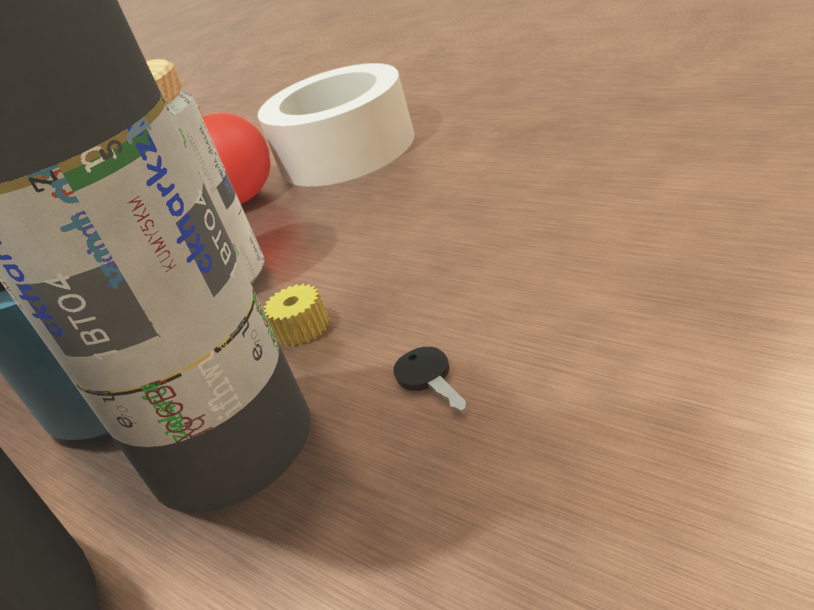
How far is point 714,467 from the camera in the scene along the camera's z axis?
0.24 meters

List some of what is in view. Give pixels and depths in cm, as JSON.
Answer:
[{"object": "gear", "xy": [296, 314], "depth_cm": 35.5}]

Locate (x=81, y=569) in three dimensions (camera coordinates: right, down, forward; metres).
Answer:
(-0.121, 0.098, 0.265)

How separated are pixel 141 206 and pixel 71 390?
138 mm

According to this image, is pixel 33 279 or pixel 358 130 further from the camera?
pixel 358 130

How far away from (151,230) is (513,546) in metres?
0.16

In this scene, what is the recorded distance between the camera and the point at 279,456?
0.956 feet

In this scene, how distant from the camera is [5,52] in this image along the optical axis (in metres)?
0.19

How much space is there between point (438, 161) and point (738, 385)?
283 millimetres

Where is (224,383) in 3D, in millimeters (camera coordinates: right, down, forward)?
(-67, 29, 262)

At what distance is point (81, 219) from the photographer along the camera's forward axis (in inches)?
8.42

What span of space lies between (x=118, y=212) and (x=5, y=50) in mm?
52

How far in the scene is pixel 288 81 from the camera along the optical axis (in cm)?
75.5

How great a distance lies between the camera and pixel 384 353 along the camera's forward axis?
34.1cm

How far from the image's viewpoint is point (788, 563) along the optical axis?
21.2cm

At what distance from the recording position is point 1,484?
230 millimetres

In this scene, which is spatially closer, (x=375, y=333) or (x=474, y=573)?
(x=474, y=573)

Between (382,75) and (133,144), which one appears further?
(382,75)
